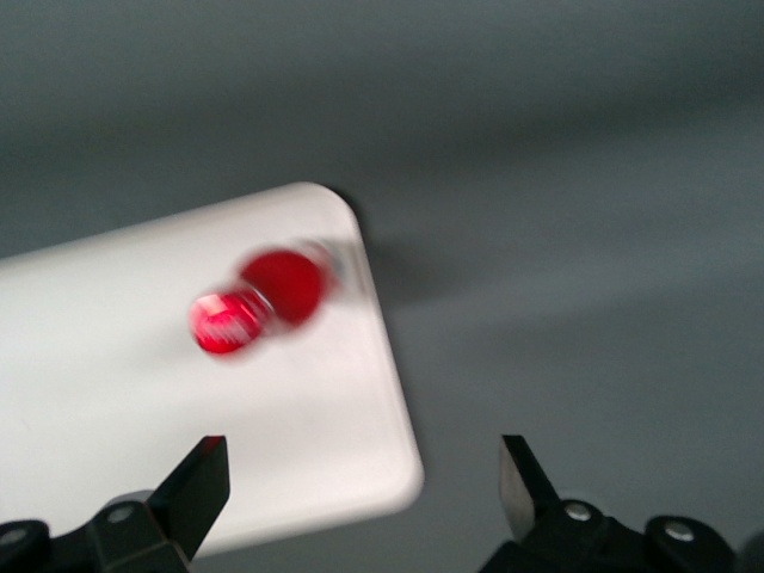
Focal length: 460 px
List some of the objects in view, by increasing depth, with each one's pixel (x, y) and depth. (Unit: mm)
- red bottle: [276, 290]; 243 mm
- white tray: [105, 388]; 366 mm

